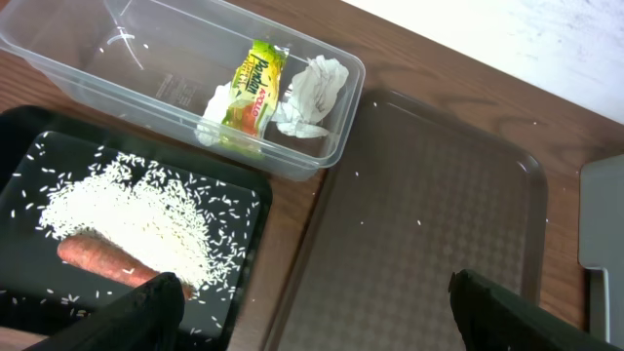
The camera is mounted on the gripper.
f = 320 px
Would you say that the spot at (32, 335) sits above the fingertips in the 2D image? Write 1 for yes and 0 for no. 0
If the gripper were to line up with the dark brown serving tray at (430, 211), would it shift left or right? Right
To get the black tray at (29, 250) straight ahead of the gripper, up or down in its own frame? Down
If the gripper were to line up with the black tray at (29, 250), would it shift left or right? Left
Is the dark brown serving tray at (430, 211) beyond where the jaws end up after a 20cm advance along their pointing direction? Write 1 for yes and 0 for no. 1
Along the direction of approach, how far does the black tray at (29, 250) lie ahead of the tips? 17.1cm
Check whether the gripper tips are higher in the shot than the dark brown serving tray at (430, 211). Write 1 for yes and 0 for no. 0
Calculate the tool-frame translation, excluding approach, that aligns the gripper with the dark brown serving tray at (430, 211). Right 14.9cm, down 14.7cm
